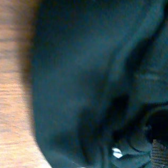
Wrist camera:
Q: How far into the scene is the clothes at 121,71, counting from the camera? Reply in plain English.
A: The image puts the clothes at 121,71 at a depth of 0.130 m.
Q: Which is nearer to the camera, would you say: the spot at 97,164 or the spot at 1,66? Reply in plain English.
A: Between the spot at 97,164 and the spot at 1,66, the one more in the foreground is the spot at 1,66.
Q: How far apart, point to point, are the clothes at 121,71 and the spot at 130,96? Reply in plain English.
A: The actual distance between the clothes at 121,71 and the spot at 130,96 is close to 0.021 m.
Q: Looking at this photo, what's the depth of the spot at 138,33? Reply in plain English.
A: The camera depth at the spot at 138,33 is 0.109 m.
